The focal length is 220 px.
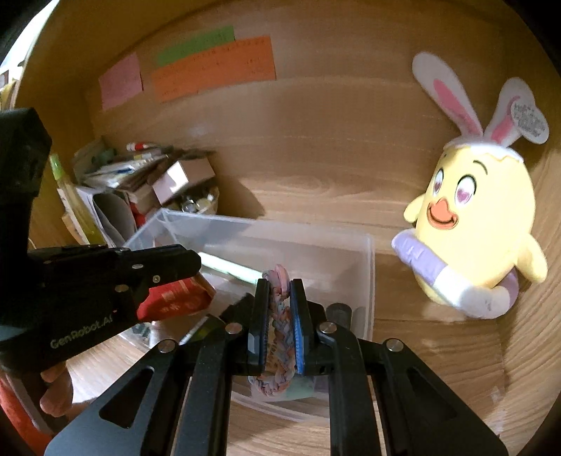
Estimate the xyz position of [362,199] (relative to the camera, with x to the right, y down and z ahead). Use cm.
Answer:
(12.3, -4.8, 29.1)

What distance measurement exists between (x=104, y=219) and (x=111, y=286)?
256 millimetres

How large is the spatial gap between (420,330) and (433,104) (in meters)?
0.260

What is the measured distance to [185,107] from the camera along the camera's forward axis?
276mm

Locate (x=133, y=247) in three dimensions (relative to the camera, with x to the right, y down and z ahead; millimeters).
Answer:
(-168, 17, 215)

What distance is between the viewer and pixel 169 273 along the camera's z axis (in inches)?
4.85

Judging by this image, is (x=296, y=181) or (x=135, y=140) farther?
(x=135, y=140)

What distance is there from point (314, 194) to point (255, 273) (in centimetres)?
14.8

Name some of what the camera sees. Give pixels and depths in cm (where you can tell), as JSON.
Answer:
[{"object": "pastel braided cord", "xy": [279, 316]}, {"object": "red packet", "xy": [175, 302], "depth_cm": 17.0}, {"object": "clear plastic bin", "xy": [371, 267]}]

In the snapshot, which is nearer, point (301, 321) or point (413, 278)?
point (301, 321)

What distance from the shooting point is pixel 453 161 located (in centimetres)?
14.5

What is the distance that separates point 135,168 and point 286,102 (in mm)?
223

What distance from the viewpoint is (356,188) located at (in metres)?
0.286

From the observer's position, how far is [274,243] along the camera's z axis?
0.761 feet

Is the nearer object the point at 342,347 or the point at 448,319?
the point at 342,347

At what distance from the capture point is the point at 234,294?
0.790 ft

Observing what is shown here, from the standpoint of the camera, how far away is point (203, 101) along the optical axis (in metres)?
0.263

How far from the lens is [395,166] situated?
246 millimetres
